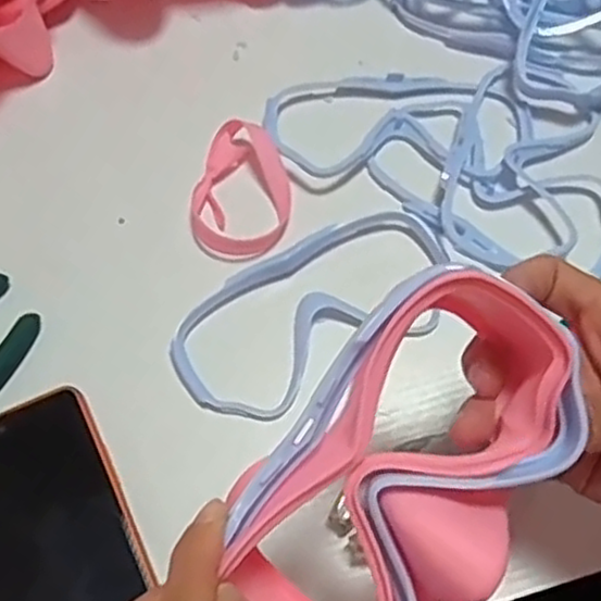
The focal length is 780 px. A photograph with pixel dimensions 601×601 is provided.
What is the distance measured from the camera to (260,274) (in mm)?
400

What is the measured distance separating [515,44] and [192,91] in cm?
19.0

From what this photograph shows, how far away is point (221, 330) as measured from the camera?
388 mm

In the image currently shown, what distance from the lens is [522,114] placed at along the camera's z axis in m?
0.449

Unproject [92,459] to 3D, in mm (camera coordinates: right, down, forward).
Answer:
(-95, 73, 354)

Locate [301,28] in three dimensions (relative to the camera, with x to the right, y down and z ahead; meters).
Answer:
(0.001, -0.166, 0.487)

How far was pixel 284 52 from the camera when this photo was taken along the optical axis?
475 millimetres

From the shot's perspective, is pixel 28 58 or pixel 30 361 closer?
pixel 30 361

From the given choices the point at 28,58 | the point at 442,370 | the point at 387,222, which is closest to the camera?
the point at 442,370

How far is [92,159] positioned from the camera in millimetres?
443

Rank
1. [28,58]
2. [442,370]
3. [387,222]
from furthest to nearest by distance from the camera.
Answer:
[28,58], [387,222], [442,370]

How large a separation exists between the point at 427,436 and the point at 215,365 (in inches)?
4.24

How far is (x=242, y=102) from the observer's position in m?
0.453

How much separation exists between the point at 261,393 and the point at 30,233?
0.155m

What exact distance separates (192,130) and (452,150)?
0.145 m

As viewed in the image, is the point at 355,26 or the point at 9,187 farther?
the point at 355,26

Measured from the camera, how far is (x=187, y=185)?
1.421 feet

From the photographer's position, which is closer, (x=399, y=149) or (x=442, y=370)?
(x=442, y=370)

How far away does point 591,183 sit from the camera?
0.422 m

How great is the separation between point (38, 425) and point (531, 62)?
34.0 centimetres

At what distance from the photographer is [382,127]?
44.1 centimetres

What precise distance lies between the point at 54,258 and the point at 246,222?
102 mm

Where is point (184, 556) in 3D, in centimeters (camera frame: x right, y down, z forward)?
(-3.5, 7.6, 22.7)
